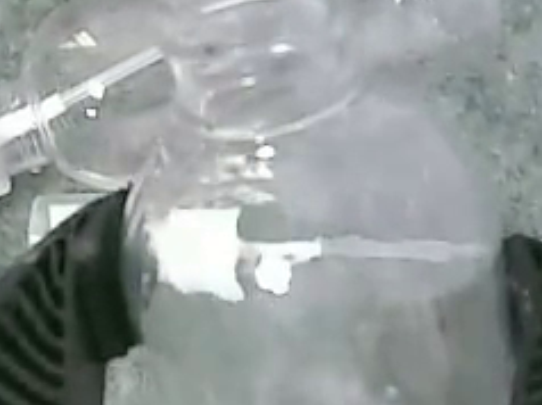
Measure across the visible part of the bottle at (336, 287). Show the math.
Actual size ≈ 4.5 cm
Opposite edges: (135, 306), (495, 273)
Size in pixels = √((495 - 135)² + (306 - 273)²) = 362 px
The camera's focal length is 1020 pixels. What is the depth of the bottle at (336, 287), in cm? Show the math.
Depth = focal length · actual size / size in pixels = 1020 · 4.5 / 362 = 12.7 cm
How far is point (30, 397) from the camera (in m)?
0.10
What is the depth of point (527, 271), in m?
0.12
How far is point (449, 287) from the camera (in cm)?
12.5
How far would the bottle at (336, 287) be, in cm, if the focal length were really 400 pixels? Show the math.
Depth = focal length · actual size / size in pixels = 400 · 4.5 / 362 = 5.0 cm
